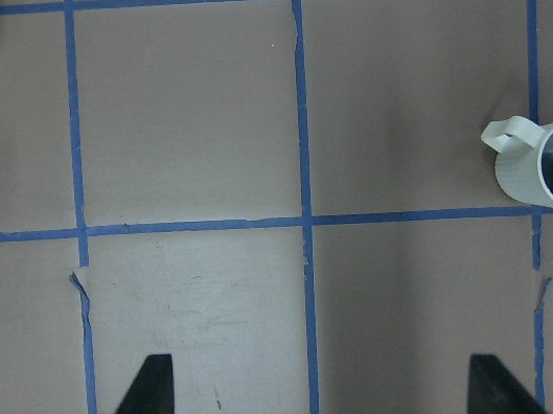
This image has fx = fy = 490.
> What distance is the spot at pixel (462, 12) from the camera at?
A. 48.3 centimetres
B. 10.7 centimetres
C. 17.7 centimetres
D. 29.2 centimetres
A
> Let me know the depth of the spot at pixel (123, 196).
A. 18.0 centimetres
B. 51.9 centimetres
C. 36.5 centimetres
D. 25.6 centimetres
B
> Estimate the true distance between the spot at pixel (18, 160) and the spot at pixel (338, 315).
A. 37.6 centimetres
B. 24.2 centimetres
A
